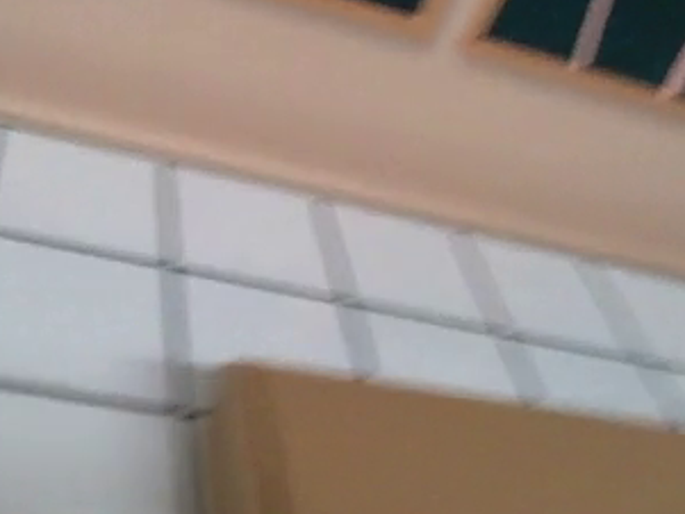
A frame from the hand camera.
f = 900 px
distance camera to the spot at pixel (x=23, y=235) = 432 mm
distance the spot at pixel (x=465, y=169) to the spot at pixel (x=444, y=446) = 303 mm
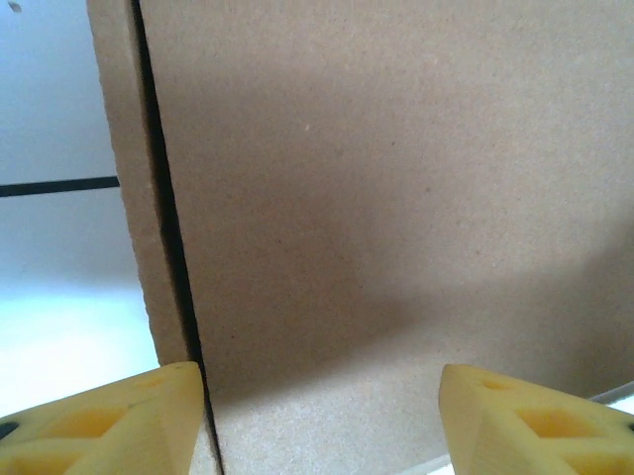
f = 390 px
distance camera to the spot at pixel (x=91, y=288) = 135 mm
distance the spot at pixel (x=391, y=268) to the spot at pixel (x=50, y=276) = 113 mm
